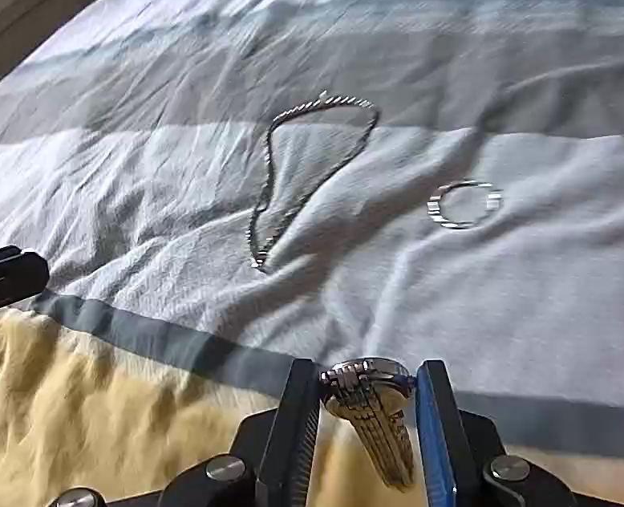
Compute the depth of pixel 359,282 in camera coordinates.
10.6 inches
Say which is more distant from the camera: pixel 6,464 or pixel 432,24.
pixel 432,24
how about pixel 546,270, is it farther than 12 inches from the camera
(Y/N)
N
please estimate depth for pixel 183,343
10.6 inches
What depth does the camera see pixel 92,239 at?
14.1 inches
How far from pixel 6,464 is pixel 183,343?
5.8 inches
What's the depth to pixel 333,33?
18.5 inches
